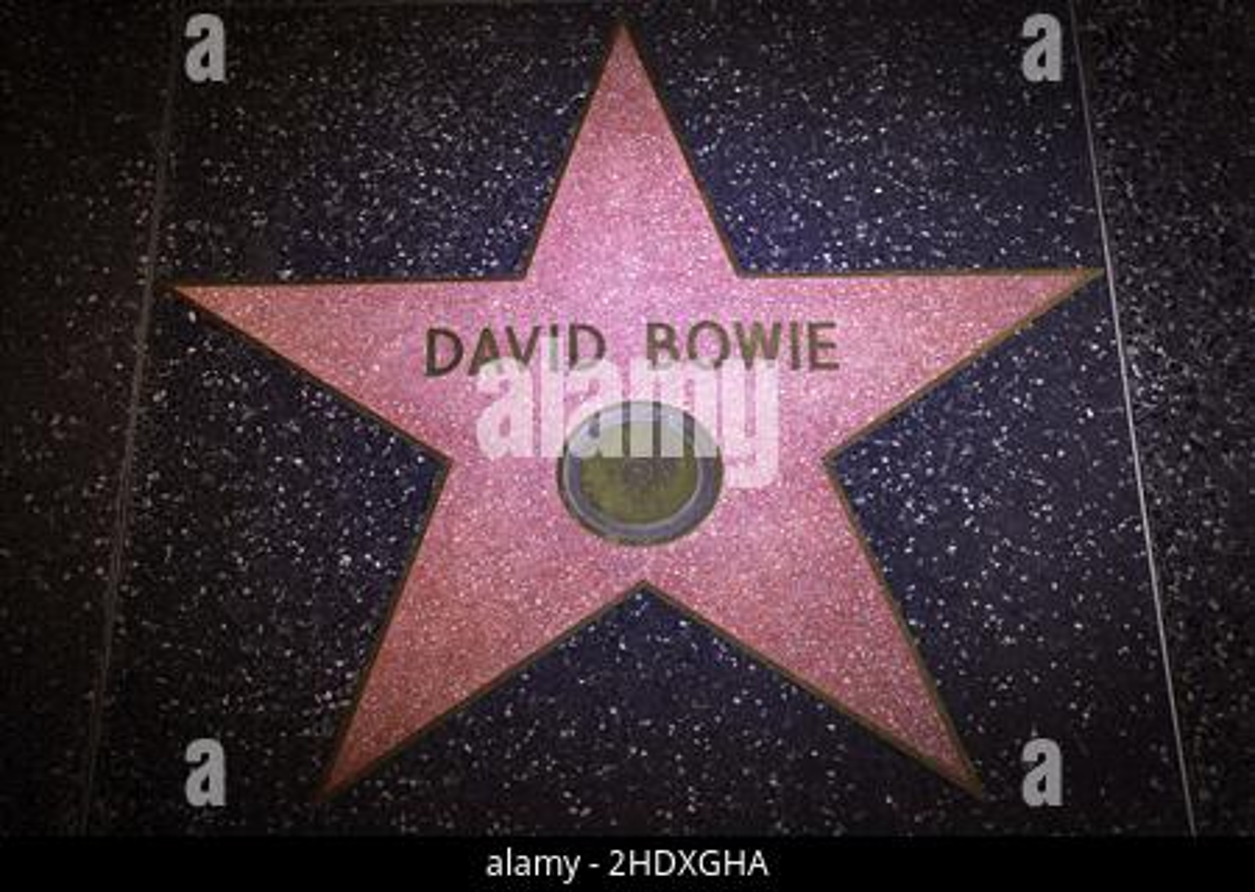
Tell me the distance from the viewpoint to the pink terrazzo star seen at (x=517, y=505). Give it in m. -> 1.212 metres.
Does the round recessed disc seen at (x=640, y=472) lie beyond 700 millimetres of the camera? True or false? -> True.
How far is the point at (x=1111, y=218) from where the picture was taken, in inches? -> 49.9 inches.
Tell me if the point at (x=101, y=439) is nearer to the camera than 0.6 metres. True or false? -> False.
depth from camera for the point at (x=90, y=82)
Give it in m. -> 1.293 metres.
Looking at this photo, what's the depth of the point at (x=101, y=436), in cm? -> 125.3 centimetres.
